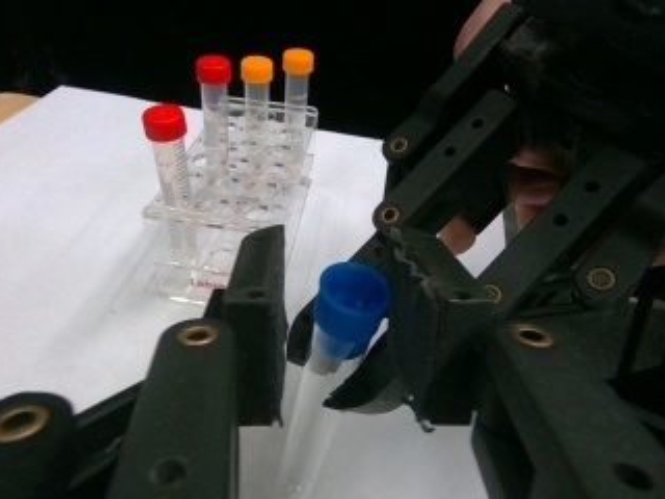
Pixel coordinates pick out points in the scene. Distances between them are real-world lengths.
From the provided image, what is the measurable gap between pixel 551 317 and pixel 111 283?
27.6cm

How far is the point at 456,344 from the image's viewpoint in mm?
75

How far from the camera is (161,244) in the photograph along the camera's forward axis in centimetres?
33.0

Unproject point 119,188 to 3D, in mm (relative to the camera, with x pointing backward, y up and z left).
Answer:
(-375, 53, 184)

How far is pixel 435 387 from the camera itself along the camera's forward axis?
0.253 feet

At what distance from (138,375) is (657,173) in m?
0.249

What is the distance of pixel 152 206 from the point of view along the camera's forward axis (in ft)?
0.823

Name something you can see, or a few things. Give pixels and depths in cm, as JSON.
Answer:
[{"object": "blue cap", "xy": [352, 300], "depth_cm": 10.1}]

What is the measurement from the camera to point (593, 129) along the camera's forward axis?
0.389ft

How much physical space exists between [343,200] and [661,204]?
30.0 cm

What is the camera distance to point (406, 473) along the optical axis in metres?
0.229

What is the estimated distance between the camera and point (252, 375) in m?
0.078

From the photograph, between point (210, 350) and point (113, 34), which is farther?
point (113, 34)

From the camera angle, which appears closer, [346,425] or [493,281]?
[493,281]

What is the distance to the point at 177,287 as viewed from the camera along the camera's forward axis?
29.6 centimetres

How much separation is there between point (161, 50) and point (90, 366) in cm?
95.2

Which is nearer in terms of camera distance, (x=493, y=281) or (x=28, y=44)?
(x=493, y=281)

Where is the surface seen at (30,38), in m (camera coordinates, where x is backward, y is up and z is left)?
(-1.162, 0.579, 0.828)
